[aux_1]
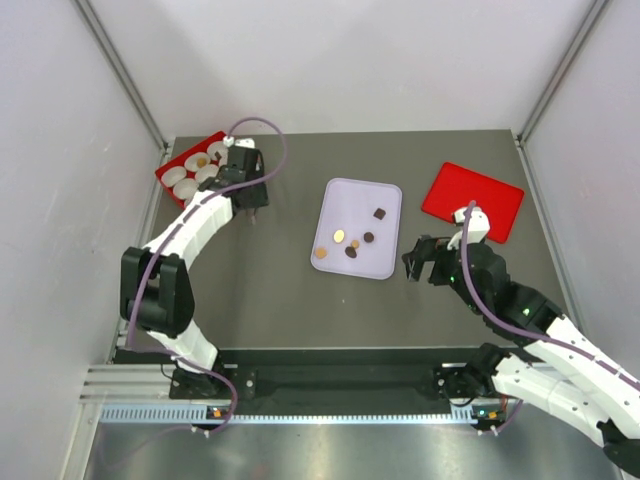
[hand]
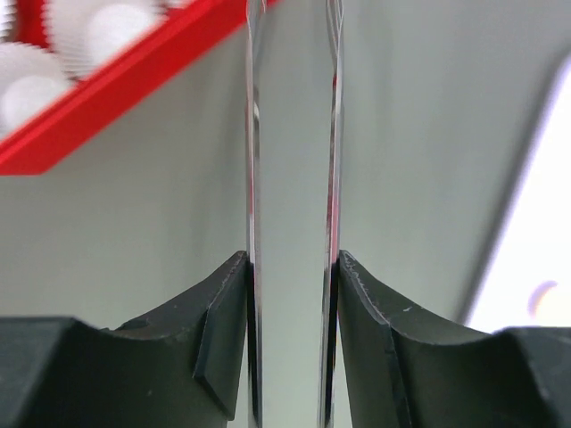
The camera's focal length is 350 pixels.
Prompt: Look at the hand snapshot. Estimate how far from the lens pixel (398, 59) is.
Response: 0.256 meters

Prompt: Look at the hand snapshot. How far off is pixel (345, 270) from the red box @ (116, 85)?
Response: 0.187 meters

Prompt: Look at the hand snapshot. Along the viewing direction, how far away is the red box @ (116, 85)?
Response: 0.215 meters

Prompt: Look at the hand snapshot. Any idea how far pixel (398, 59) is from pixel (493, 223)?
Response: 0.147 meters

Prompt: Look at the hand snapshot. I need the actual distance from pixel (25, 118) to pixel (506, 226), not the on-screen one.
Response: 0.373 meters

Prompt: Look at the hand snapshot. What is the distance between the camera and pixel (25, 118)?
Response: 0.251 meters

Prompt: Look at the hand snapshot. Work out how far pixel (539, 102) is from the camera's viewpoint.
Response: 0.261 meters

